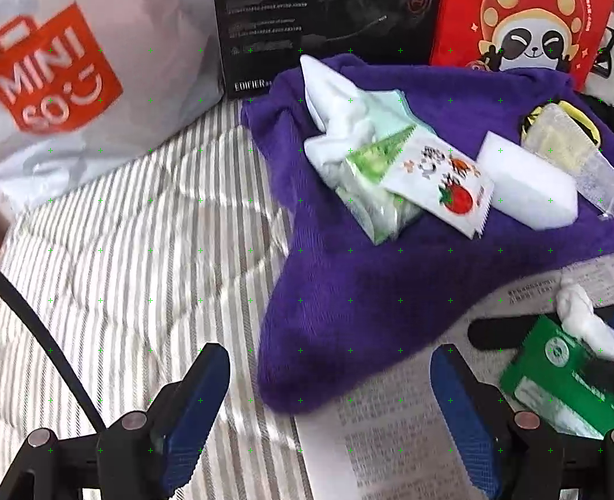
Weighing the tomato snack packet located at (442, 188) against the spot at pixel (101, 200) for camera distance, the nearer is the tomato snack packet located at (442, 188).
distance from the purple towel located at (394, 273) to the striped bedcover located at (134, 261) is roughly 17.0 cm
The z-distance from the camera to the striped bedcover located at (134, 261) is 22.2 cm.
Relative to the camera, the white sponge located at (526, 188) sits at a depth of 20.3 cm.
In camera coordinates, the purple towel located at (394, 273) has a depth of 16.8 cm.
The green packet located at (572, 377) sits 15.2 cm from the camera.
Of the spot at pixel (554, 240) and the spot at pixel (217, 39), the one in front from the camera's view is the spot at pixel (554, 240).
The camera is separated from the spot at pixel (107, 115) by 22.4 cm.
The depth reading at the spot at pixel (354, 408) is 16.3 cm.
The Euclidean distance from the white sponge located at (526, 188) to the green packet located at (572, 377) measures 12.6 cm.
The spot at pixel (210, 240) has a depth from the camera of 23.0 cm.
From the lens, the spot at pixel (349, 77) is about 29.1 cm away.
